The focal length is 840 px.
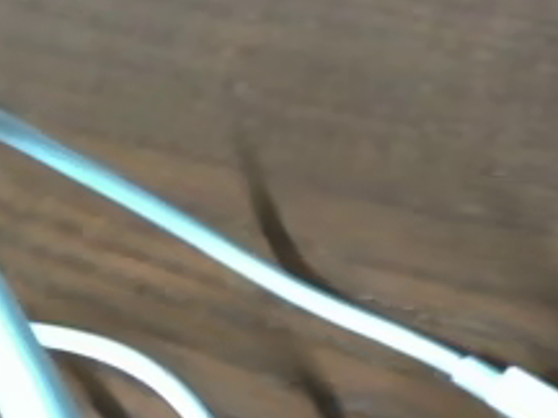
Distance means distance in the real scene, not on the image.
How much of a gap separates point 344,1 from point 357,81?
0.019 meters

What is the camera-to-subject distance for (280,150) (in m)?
0.145

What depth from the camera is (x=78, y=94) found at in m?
0.159

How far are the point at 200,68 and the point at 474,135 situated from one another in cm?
5.1

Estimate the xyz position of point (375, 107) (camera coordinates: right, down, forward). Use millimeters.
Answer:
(16, -17, 147)

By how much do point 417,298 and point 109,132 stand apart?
0.208 feet

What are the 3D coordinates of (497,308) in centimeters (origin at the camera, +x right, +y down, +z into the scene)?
(3.2, 1.5, 12.4)

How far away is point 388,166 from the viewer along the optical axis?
0.140m

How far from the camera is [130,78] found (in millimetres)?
159

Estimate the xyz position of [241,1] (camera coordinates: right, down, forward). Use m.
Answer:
(-0.007, -0.039, 0.165)

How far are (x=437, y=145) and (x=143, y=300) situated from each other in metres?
0.054

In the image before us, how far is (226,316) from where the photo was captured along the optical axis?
5.07 inches

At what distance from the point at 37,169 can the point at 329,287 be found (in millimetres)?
58

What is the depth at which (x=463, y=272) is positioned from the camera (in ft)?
0.419

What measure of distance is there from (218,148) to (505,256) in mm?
52

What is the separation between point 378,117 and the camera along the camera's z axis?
14.6cm

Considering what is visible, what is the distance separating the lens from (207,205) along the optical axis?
0.462ft

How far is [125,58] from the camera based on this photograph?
0.531 feet
